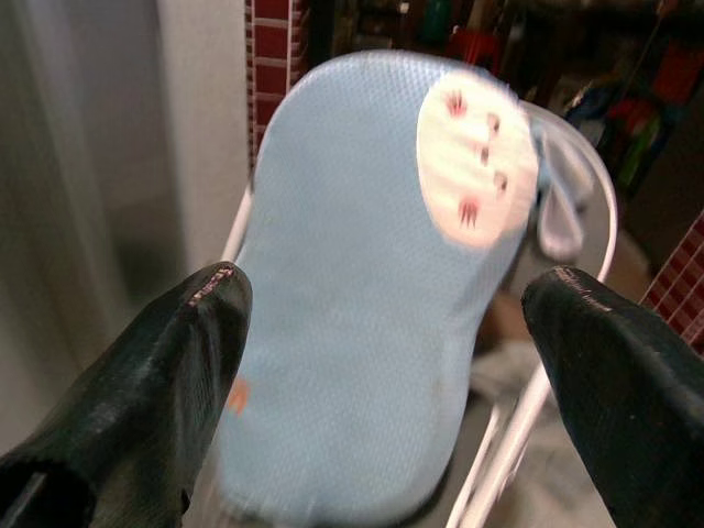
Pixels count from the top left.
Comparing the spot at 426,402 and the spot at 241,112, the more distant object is the spot at 241,112.
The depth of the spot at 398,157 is 41.7 cm.
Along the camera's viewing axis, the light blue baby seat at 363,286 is 42.4 cm out.
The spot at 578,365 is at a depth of 8.1 cm.
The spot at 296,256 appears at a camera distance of 45.0 cm.
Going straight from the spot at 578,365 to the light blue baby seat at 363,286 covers 34.4 cm.
